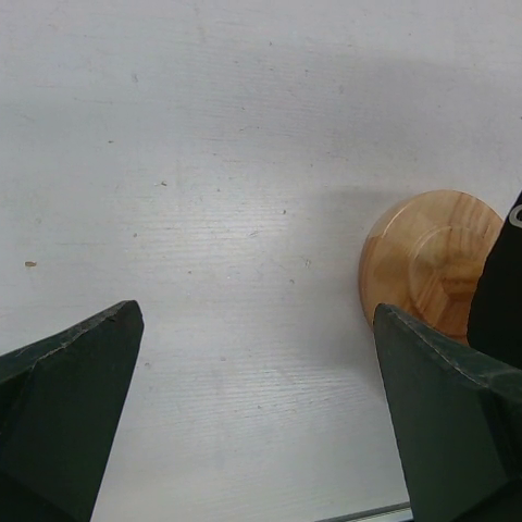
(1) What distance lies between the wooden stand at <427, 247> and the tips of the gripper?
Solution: 23.8cm
